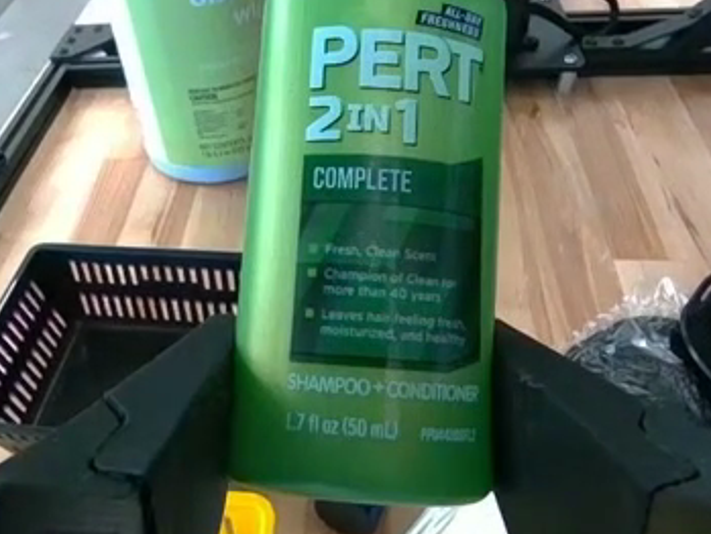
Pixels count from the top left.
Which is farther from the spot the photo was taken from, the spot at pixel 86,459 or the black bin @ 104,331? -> I think the black bin @ 104,331.
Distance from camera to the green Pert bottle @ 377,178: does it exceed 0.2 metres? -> nope
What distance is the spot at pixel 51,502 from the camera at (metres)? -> It's roughly 0.043 metres from the lens.
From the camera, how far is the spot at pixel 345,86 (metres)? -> Approximately 0.090 metres.
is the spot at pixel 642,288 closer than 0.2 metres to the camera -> nope
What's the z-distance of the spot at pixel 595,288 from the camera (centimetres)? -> That's 39.3 centimetres.
